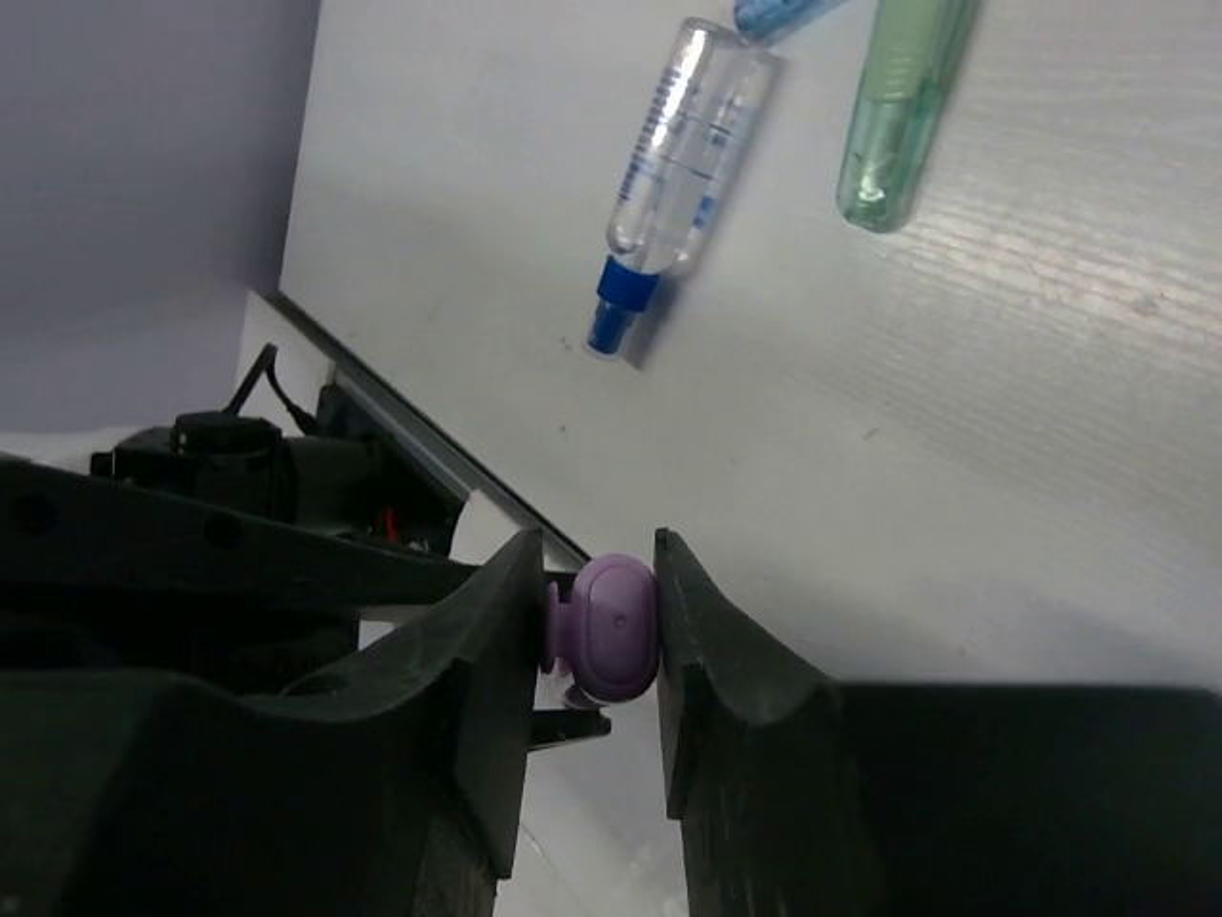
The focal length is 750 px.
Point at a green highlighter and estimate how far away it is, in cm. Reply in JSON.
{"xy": [919, 39], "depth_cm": 22.0}
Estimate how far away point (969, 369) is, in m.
0.222
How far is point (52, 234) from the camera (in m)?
0.560
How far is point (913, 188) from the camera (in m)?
0.232
